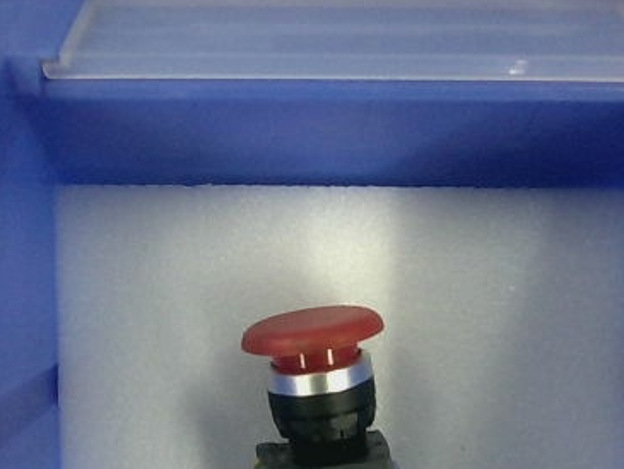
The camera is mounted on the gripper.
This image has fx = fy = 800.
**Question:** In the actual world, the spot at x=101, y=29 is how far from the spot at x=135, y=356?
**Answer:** 9.3 centimetres

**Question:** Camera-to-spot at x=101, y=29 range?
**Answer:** 20.4 centimetres

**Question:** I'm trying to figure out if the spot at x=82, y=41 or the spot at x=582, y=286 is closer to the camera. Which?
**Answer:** the spot at x=82, y=41

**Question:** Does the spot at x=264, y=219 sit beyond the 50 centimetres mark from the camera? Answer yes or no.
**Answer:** no

